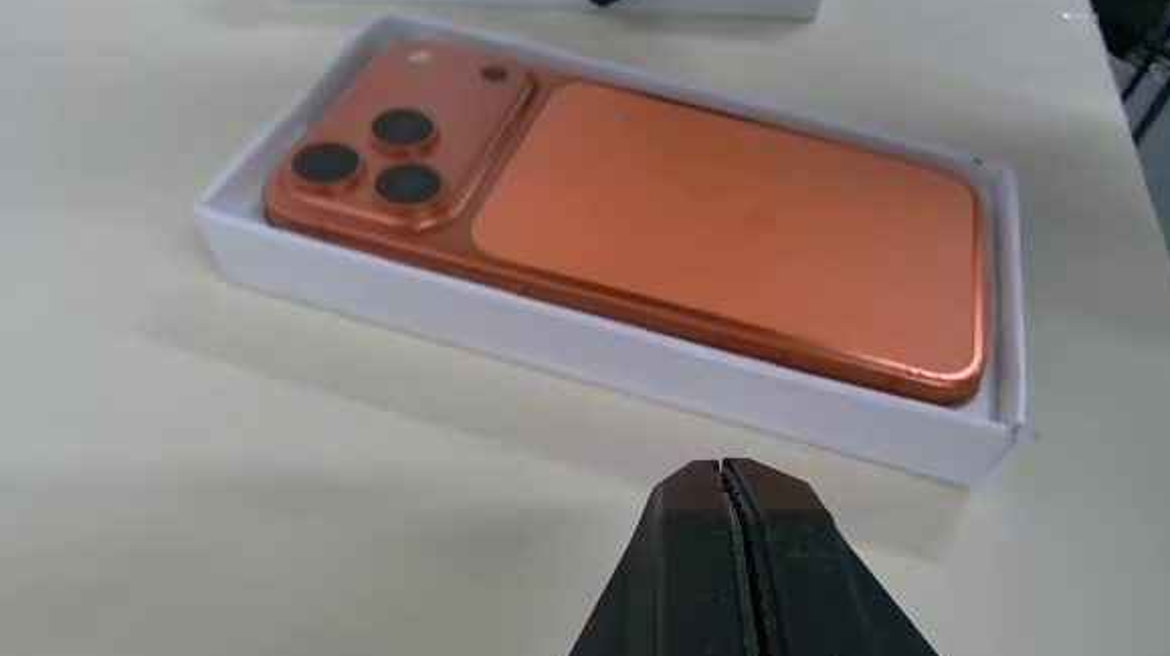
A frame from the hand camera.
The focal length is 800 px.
distance camera the white box seen at (x=926, y=441)
A rough figure will do. Use a full sentence.
Answer:
Along the camera's viewing axis, the white box seen at (x=926, y=441) is 0.15 metres out.
What does the white box seen at (x=926, y=441) measure lengthwise? A rough figure will do. Use a full sentence.
Answer:
Measured along its longest side, the white box seen at (x=926, y=441) is about 0.17 metres.
